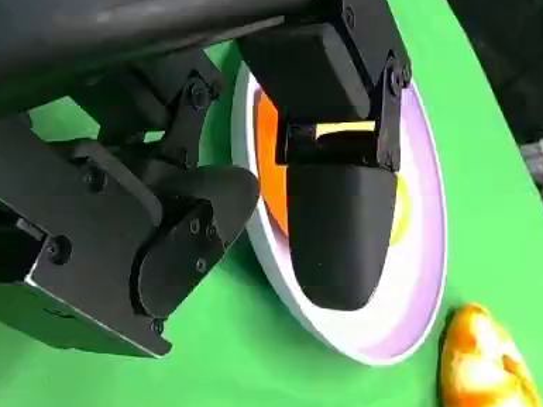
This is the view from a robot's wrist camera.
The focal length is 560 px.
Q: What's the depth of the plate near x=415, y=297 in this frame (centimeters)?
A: 32.9 centimeters
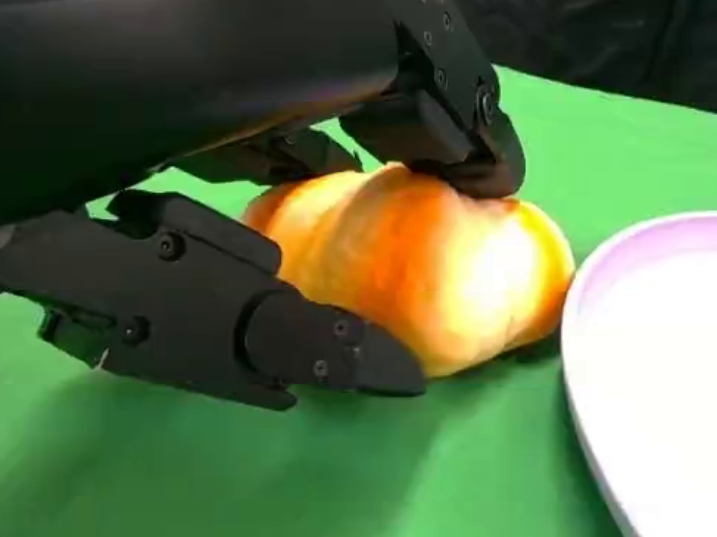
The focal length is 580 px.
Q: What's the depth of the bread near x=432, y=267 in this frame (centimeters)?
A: 12.7 centimeters
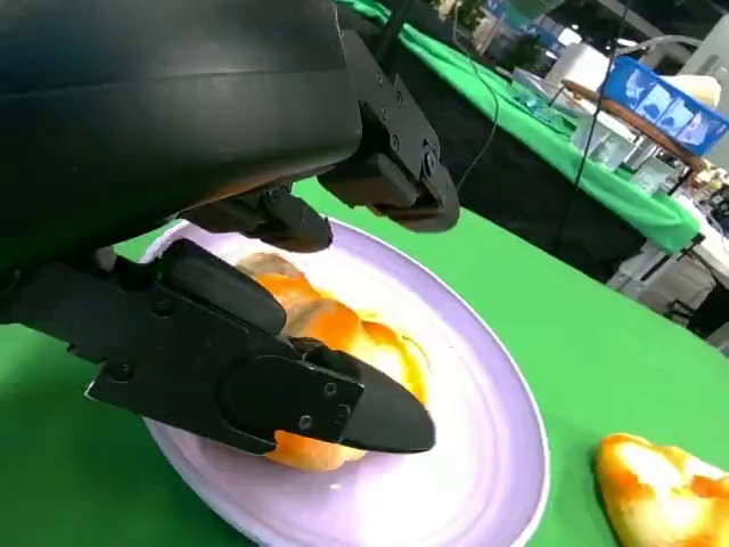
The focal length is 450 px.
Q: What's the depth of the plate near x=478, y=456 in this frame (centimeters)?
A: 21.1 centimeters
